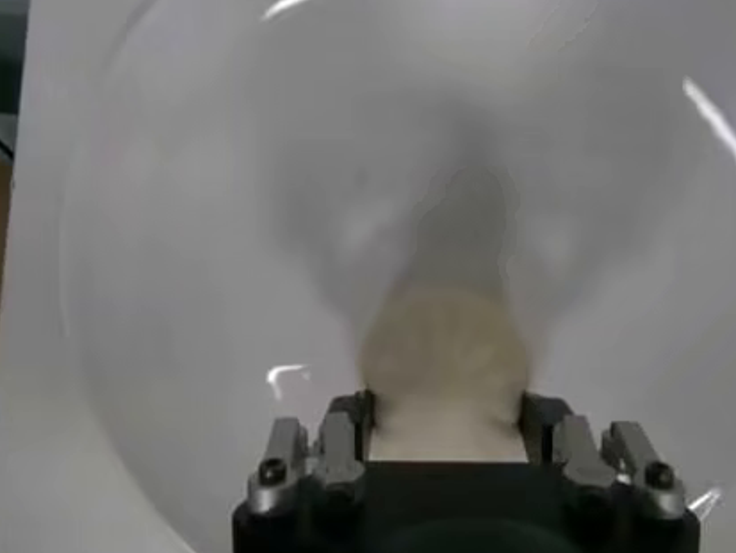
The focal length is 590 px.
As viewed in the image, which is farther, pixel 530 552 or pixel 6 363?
pixel 6 363

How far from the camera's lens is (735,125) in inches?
9.62

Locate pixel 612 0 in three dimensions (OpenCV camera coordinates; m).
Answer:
(0.106, -0.120, 0.242)

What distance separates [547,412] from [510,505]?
2.59 inches

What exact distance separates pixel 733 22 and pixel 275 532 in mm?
288

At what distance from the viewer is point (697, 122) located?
24.9cm

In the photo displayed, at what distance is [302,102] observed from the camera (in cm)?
25.7

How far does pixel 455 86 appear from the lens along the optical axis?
0.844ft

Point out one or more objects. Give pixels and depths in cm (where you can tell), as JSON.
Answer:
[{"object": "bun", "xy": [448, 370]}, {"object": "plate", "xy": [182, 206], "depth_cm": 25.8}]

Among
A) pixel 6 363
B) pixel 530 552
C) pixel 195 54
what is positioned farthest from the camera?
pixel 6 363

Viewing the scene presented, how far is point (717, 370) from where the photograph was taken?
258mm

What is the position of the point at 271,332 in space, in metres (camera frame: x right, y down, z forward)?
(-0.043, 0.025, 0.267)

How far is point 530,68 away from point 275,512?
20.9cm

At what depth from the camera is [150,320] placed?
25.9cm

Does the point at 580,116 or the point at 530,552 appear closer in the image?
the point at 530,552

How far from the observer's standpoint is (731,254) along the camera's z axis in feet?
0.832

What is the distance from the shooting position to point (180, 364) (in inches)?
10.34

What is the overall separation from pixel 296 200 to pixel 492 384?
0.382ft
